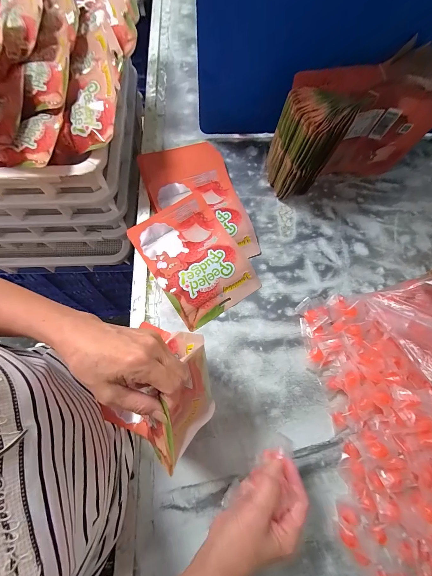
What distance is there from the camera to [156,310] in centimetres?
42.7

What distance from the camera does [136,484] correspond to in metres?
0.328

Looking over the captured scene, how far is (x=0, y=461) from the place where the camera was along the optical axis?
178 millimetres

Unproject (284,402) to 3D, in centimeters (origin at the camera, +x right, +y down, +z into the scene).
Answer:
(10.9, 18.8, 37.9)

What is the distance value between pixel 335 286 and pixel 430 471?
0.294m

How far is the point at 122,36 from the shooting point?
1.645 feet

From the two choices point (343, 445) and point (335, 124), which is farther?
point (335, 124)

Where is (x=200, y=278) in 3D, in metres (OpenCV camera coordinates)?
(-0.027, -0.011, 0.430)

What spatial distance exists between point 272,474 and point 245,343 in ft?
0.648

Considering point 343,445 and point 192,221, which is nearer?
point 343,445

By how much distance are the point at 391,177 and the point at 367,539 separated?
2.154ft

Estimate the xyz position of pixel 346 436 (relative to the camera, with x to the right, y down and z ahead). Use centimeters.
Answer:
(20.2, 23.3, 35.9)

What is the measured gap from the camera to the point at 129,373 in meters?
0.204

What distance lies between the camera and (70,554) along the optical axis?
0.193 meters

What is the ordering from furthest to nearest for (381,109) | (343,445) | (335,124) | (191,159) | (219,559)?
(191,159) > (381,109) > (335,124) > (343,445) > (219,559)

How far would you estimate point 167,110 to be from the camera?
2.059 feet

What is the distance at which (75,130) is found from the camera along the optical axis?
428 millimetres

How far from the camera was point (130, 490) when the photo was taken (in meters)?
0.324

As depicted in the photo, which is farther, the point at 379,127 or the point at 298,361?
the point at 379,127

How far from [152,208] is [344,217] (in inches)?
15.27

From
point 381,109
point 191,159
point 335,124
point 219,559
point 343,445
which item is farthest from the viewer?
point 191,159

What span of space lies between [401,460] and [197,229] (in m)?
0.476

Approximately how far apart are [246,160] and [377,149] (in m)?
0.254
